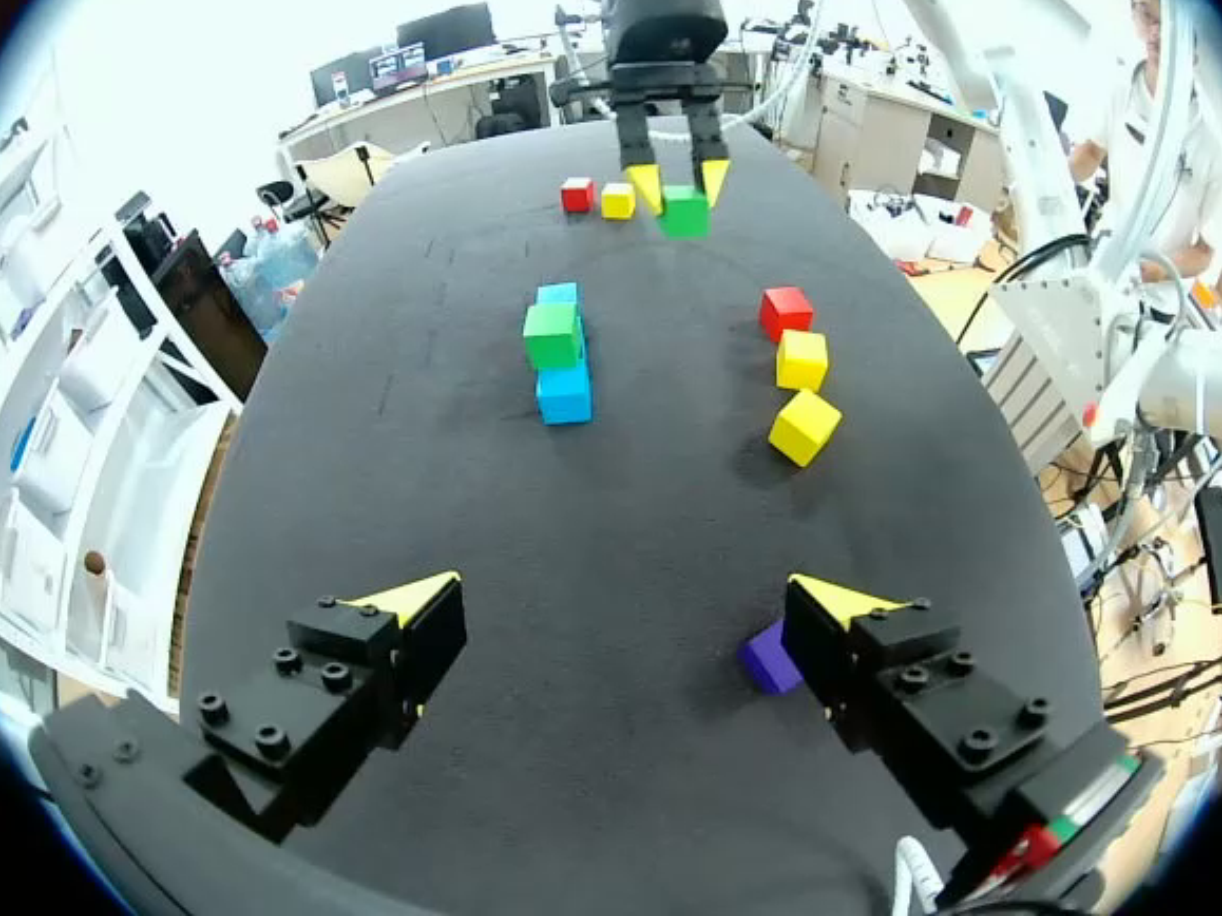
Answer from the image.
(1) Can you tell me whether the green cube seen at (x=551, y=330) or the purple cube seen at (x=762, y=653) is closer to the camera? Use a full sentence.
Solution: Comparing the green cube seen at (x=551, y=330) with the purple cube seen at (x=762, y=653), the nearer to the camera is the purple cube.
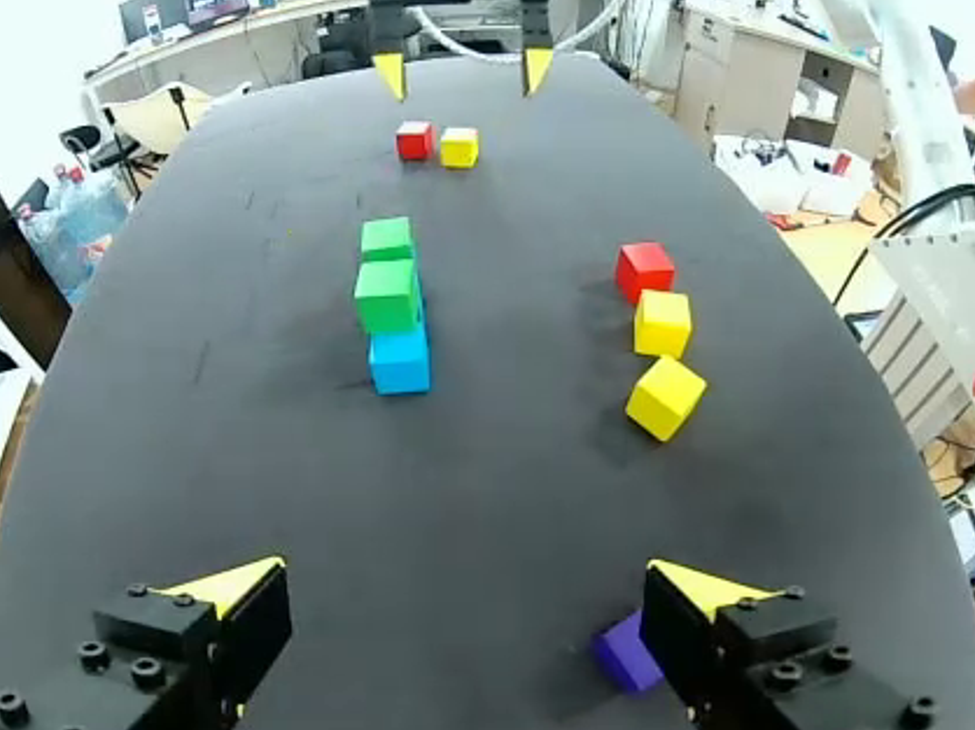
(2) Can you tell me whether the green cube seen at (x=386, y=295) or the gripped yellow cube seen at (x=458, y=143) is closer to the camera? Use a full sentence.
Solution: Comparing the green cube seen at (x=386, y=295) with the gripped yellow cube seen at (x=458, y=143), the nearer to the camera is the green cube.
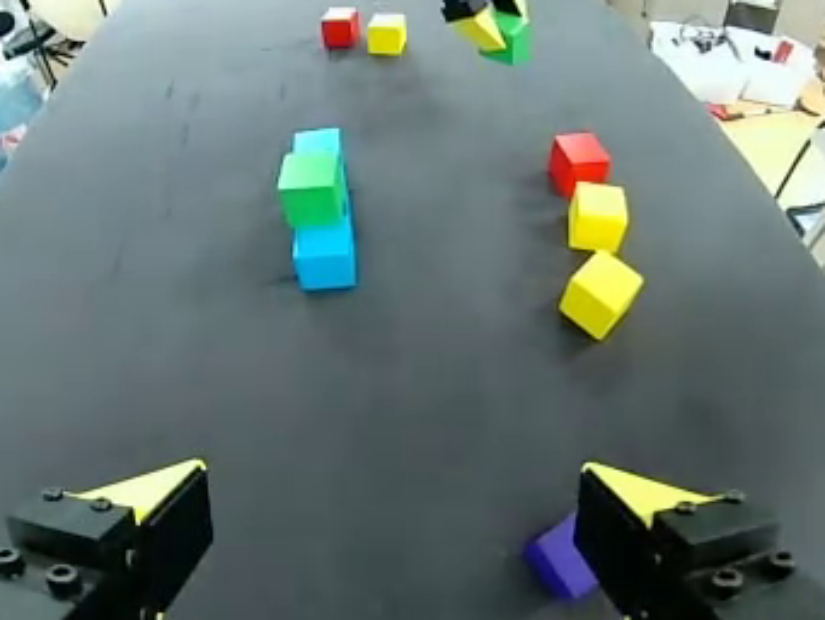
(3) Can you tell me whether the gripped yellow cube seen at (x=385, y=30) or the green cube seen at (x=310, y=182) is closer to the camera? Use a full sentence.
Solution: Comparing the gripped yellow cube seen at (x=385, y=30) with the green cube seen at (x=310, y=182), the nearer to the camera is the green cube.
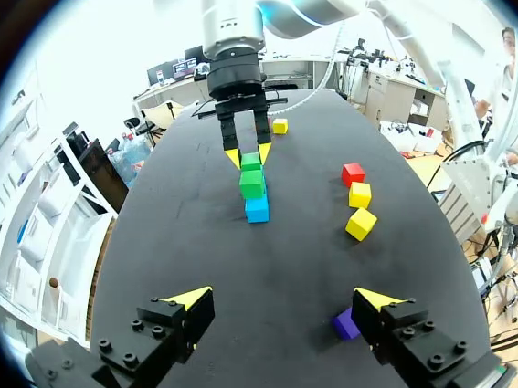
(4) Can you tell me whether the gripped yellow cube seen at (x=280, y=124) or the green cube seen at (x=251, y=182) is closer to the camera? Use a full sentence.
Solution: Comparing the gripped yellow cube seen at (x=280, y=124) with the green cube seen at (x=251, y=182), the nearer to the camera is the green cube.
